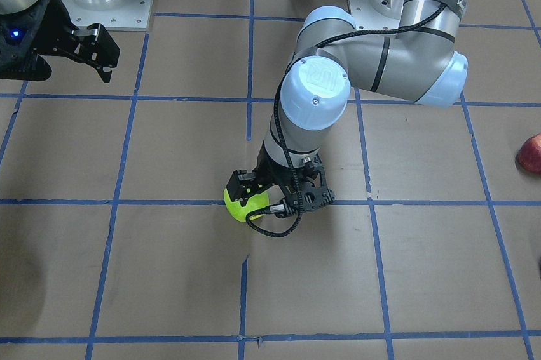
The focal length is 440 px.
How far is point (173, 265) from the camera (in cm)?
78.8
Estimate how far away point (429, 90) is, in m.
0.562
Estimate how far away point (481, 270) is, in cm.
80.9
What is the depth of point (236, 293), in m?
0.770
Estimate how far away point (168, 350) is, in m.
0.717
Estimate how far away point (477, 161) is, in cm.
92.0
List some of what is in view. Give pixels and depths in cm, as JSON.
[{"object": "red apple", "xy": [538, 153], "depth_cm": 87.0}]
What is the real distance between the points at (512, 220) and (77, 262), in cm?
81.6
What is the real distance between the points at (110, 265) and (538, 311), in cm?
75.6
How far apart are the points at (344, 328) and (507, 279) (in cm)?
31.3
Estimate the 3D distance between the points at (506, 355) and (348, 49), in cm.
58.8
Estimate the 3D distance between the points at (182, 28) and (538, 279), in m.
0.913
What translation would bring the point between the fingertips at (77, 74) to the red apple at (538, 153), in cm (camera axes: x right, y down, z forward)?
79.6, 12.3, 23.8
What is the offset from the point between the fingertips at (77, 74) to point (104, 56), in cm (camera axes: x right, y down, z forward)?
6.6, -1.3, -6.8
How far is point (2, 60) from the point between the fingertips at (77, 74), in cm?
18.0
